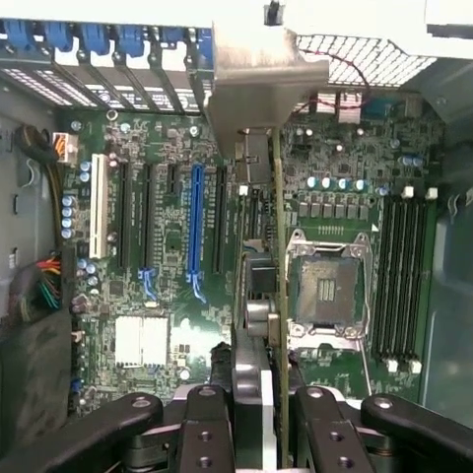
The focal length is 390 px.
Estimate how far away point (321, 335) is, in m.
0.332
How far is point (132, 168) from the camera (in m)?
0.328
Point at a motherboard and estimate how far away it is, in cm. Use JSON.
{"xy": [161, 214], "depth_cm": 33.1}
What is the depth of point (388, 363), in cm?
32.5
